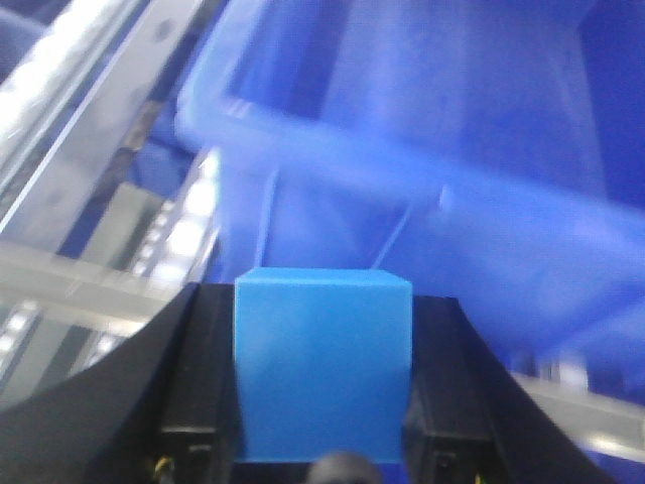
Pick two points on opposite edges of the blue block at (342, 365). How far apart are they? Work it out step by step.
Physical size ≈ 3.3 cm
Edge pixels: (235, 364), (409, 366)
Apparent size = √((409 - 235)² + (366 - 364)²) = 174 px
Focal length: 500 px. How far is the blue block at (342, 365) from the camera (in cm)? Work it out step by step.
Distance from the camera = focal length · physical size / apparent size = 500 · 3.3 / 174 = 9.5 cm
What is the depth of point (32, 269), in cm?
31.4
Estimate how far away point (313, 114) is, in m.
0.453
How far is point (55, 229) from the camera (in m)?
0.344
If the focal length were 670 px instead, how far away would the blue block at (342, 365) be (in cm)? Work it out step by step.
Distance from the camera = focal length · physical size / apparent size = 670 · 3.3 / 174 = 12.7 cm
